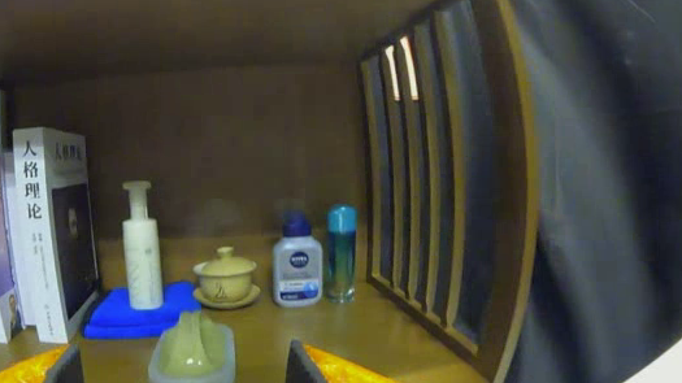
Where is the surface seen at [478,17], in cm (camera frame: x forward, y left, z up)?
(31.6, -12.7, 15.7)

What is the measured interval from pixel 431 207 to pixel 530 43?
3.044 feet

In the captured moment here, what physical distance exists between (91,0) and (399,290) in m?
0.50

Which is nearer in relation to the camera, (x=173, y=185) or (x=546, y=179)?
(x=173, y=185)

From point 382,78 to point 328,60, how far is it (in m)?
0.09

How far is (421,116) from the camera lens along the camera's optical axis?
457 mm

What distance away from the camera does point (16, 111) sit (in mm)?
478

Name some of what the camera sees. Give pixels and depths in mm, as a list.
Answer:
- saucer [227, 301]: 498 mm
- wooden cabinet [182, 12]: 330 mm
- folded blue cloth [127, 314]: 404 mm
- slim teal bottle [343, 253]: 540 mm
- cream pump bottle [142, 253]: 452 mm
- translucent tray [194, 355]: 306 mm

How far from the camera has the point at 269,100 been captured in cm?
59.1

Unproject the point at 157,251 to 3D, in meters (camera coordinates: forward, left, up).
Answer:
(0.468, 0.214, -0.084)

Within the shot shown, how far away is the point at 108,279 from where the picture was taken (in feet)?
1.72

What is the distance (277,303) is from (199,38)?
37.6cm

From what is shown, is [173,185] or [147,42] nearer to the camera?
[147,42]

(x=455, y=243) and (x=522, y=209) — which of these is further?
(x=455, y=243)

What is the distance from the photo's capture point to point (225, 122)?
1.882ft

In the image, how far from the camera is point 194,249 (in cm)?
56.9

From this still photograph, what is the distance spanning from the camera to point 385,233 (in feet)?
2.01

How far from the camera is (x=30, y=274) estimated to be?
1.099ft
